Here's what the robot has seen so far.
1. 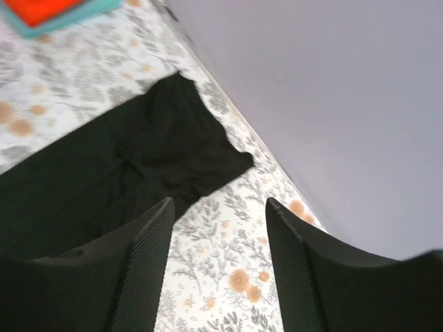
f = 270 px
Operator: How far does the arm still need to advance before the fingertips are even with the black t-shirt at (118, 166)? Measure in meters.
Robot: 0.223 m ahead.
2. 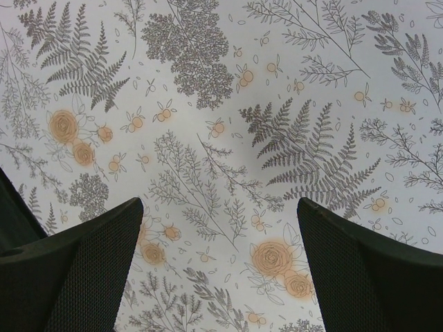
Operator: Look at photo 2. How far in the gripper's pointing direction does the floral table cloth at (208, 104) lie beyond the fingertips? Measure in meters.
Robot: 0.155 m forward.
